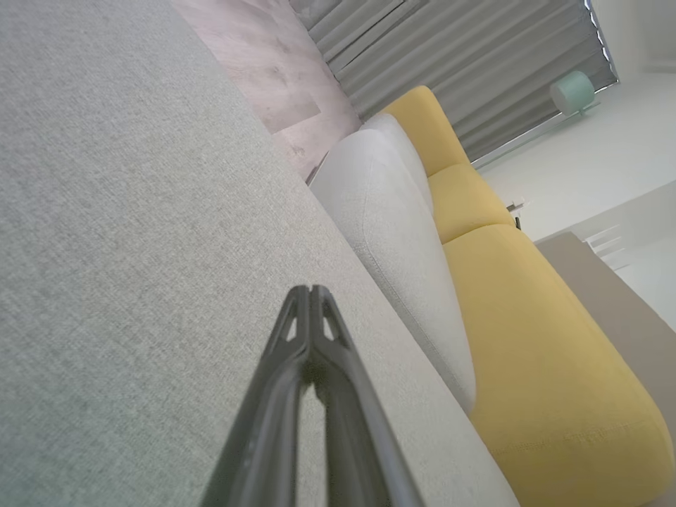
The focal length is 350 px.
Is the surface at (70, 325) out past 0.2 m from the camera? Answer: nope
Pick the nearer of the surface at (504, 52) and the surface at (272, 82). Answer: The surface at (272, 82) is nearer the lens.
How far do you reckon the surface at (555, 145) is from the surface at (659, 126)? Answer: It's about 0.69 m.
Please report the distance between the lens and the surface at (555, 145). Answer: I'd estimate 2.78 m.
